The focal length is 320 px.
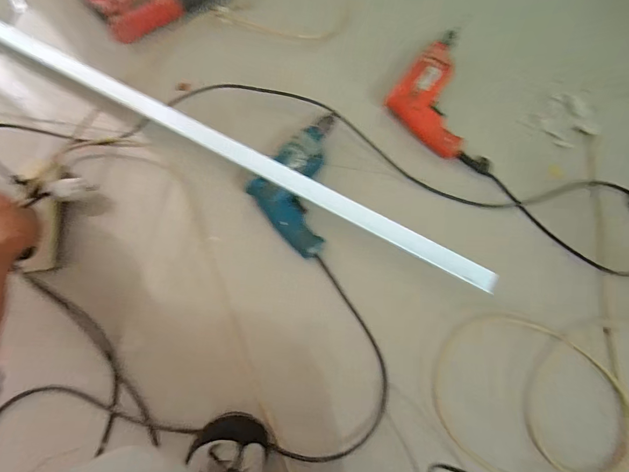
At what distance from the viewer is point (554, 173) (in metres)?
0.655

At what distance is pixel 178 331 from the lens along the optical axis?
1.738ft

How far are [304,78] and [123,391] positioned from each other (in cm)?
63.2

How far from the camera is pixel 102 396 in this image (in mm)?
487

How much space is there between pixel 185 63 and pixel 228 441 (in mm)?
676

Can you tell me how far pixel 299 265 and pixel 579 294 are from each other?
0.479 m

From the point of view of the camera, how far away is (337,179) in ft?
2.064

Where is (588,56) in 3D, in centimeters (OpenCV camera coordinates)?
(72.5, -47.6, 85.7)

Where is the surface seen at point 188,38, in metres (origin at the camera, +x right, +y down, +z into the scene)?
(-0.255, -0.399, 0.654)

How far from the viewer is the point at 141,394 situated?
49.3cm

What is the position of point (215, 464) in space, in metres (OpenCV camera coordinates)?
(-0.133, 0.308, 0.437)

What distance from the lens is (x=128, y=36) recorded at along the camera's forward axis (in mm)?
634

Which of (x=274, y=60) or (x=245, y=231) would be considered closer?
(x=245, y=231)

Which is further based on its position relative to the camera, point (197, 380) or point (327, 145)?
point (327, 145)

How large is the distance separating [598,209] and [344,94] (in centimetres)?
52.7

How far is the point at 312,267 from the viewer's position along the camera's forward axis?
0.544 metres

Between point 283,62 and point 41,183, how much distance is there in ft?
1.564

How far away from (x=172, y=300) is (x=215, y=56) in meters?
0.481

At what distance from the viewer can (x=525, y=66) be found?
701 mm

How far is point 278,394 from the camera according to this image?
1.646ft
